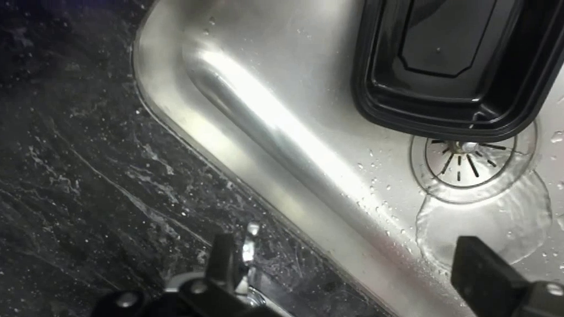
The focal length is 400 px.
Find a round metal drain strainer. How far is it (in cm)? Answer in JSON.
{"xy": [464, 171], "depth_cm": 39.1}
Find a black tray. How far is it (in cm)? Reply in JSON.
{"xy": [460, 59], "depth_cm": 34.3}
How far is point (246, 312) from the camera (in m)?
0.10
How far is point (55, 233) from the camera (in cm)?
27.8
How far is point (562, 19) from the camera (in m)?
0.29
